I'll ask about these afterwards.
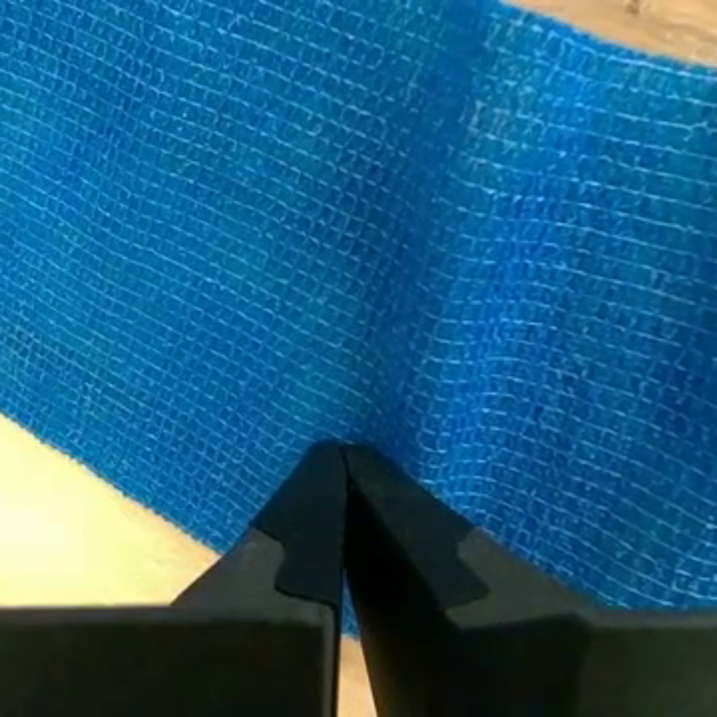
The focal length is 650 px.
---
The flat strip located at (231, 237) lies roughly 4.4 centimetres from the fingertips.
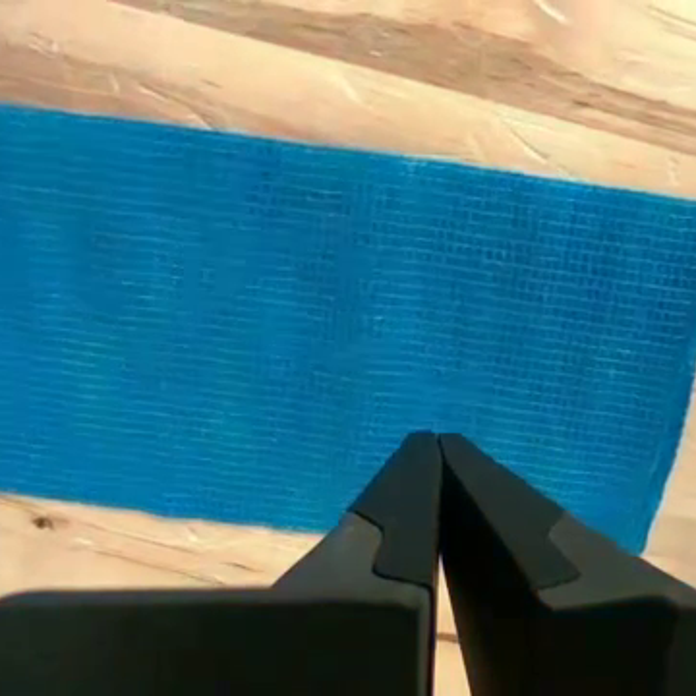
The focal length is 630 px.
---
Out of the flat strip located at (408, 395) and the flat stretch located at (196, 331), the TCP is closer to the flat strip.
